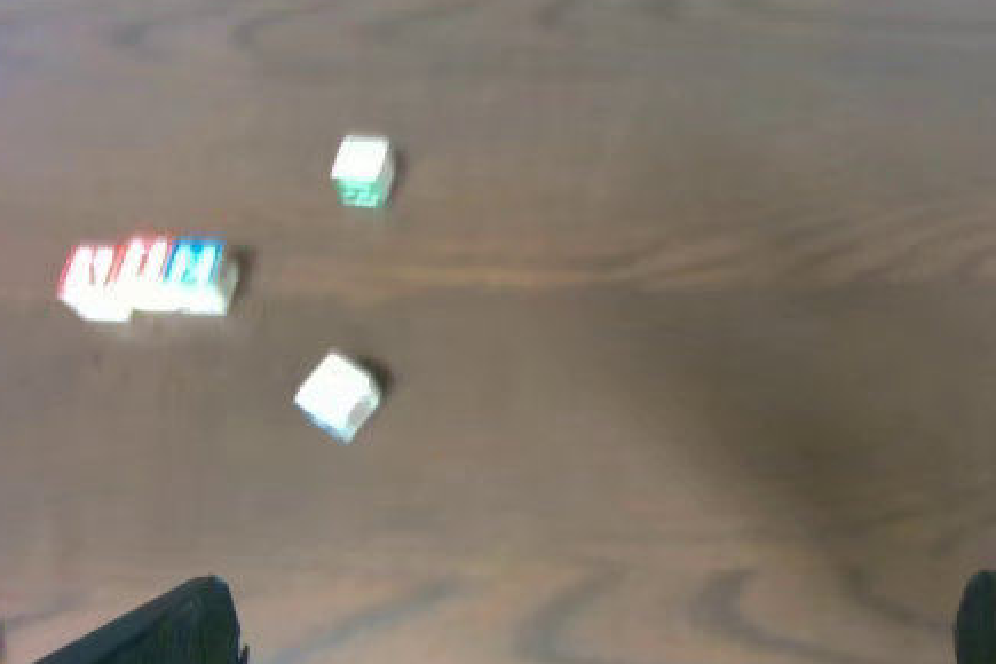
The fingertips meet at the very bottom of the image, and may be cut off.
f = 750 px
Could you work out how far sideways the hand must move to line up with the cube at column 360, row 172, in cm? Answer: Left by 14.8cm
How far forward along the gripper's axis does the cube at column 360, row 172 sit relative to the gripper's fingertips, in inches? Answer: 16.2in
